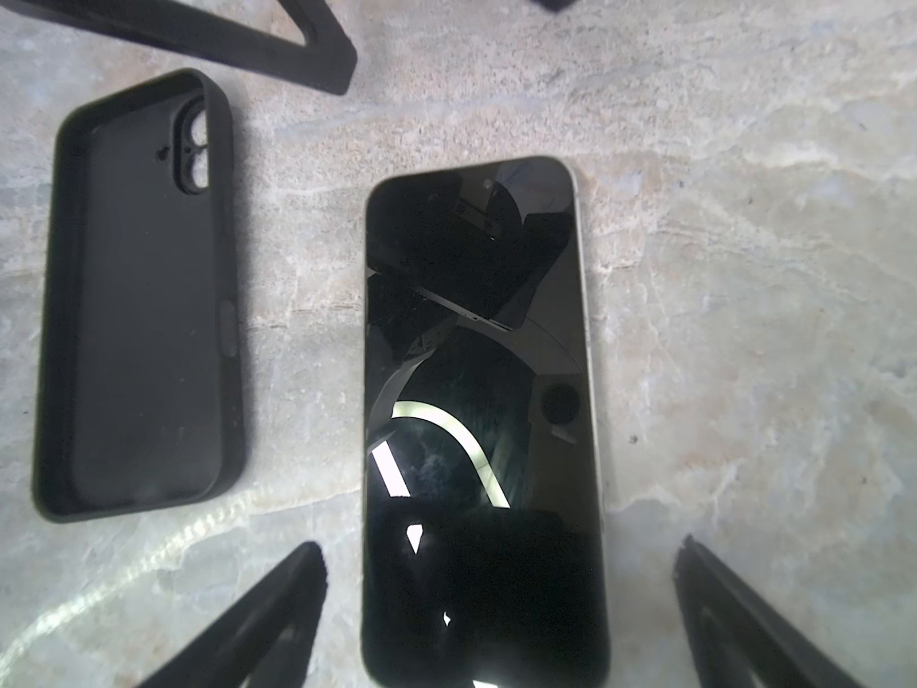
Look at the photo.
- jaw tips to the phone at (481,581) forward along the tool axis: 1.0 centimetres
- lateral and vertical fingertip move to the phone: 0.4 centimetres left; 2.1 centimetres down
